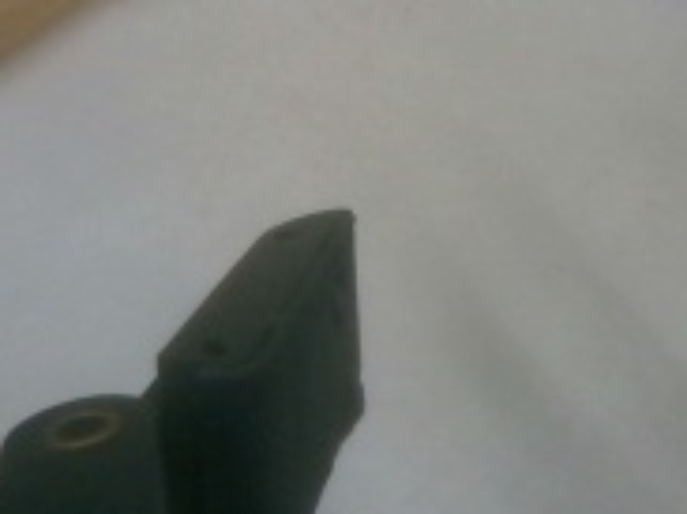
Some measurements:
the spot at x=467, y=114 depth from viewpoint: 18.4 centimeters
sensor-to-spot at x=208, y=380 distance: 7.0 centimeters
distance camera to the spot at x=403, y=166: 18.3 centimeters
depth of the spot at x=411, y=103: 18.7 centimeters
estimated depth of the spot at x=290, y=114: 18.9 centimeters
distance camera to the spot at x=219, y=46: 19.6 centimeters
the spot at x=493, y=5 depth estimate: 19.1 centimeters
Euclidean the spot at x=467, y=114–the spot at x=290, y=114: 4.0 centimeters
